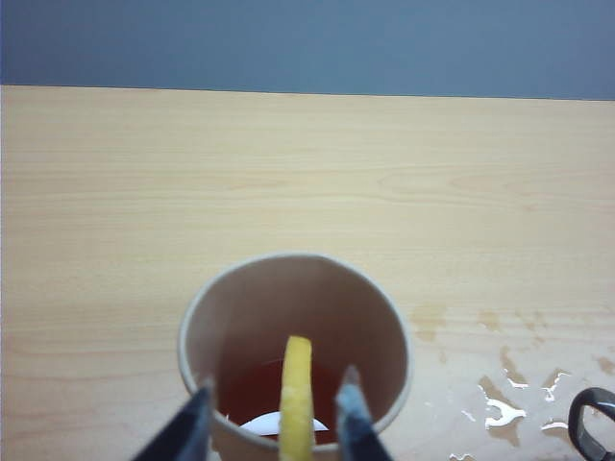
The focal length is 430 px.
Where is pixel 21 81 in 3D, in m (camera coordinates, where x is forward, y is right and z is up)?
(0.474, -0.319, 0.164)

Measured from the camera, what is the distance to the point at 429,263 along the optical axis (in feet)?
1.012

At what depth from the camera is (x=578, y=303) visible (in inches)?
11.39

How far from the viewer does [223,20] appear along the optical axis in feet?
1.499

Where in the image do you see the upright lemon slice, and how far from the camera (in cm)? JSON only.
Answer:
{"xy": [296, 398], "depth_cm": 9.4}

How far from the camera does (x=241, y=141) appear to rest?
1.380 feet

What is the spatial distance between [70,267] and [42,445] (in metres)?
0.116

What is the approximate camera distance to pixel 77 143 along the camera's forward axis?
1.291 ft

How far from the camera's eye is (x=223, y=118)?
0.454 metres

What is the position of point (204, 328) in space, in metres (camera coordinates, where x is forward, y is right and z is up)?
(0.151, -0.039, -0.034)

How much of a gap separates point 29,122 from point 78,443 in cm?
33.8

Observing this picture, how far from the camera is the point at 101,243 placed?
298 mm

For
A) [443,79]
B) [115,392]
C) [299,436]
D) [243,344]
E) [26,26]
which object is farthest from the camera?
[443,79]

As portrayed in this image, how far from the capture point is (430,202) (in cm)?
36.7

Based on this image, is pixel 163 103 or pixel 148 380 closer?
pixel 148 380

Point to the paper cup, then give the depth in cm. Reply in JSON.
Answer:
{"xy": [293, 289], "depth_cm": 17.4}

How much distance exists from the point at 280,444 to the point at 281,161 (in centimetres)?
32.7

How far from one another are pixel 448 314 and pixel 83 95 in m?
0.429

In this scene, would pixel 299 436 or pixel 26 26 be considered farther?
pixel 26 26
